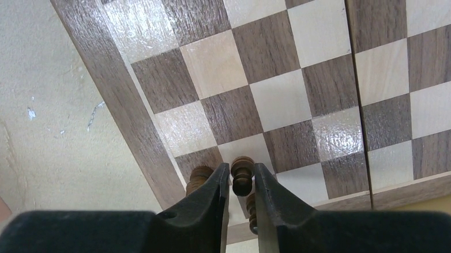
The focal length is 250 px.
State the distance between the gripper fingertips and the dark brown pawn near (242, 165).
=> The dark brown pawn near (242, 165) is 0.5 cm away.
